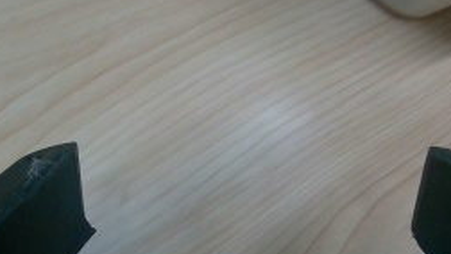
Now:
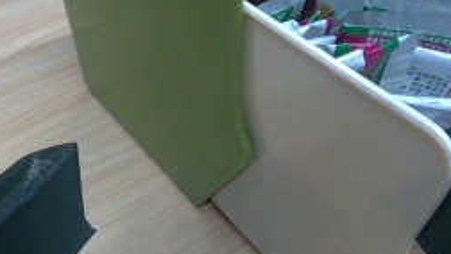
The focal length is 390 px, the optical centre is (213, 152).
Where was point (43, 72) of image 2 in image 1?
out of view
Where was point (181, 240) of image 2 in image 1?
out of view
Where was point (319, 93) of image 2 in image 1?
out of view
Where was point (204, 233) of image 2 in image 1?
out of view
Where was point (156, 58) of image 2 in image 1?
out of view
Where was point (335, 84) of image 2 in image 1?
out of view
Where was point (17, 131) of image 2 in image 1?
out of view
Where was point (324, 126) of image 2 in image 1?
out of view
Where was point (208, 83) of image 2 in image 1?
out of view
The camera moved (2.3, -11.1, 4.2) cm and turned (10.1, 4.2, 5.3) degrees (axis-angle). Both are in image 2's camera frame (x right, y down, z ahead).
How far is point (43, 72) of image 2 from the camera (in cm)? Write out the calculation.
Match in image 1: out of view, so can't triangulate
Estimated depth ≈ 26.5 cm
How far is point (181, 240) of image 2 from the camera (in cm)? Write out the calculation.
Match in image 1: out of view, so can't triangulate
Estimated depth ≈ 18.6 cm
